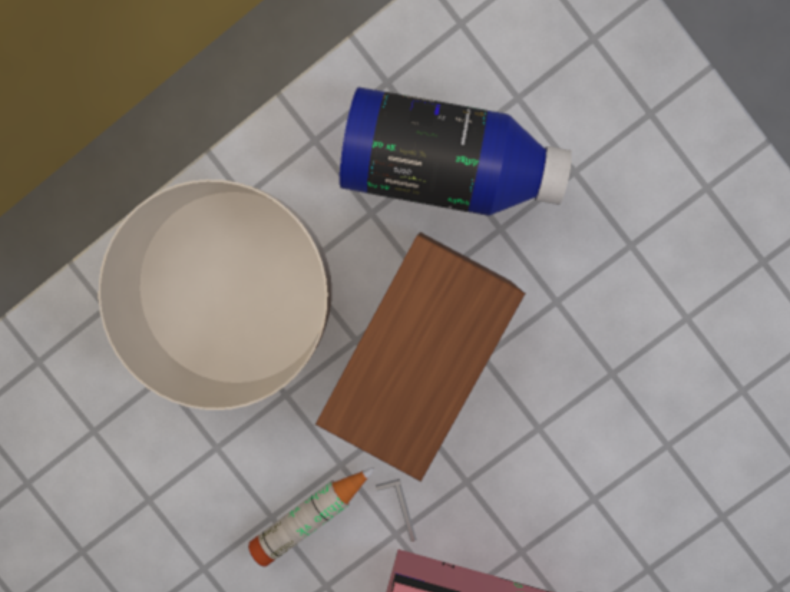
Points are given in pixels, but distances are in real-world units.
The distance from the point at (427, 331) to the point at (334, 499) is 13.8 cm.
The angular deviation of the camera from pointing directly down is 6°.
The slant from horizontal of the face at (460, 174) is 20°.
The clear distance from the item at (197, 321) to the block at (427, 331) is 1.9 cm.
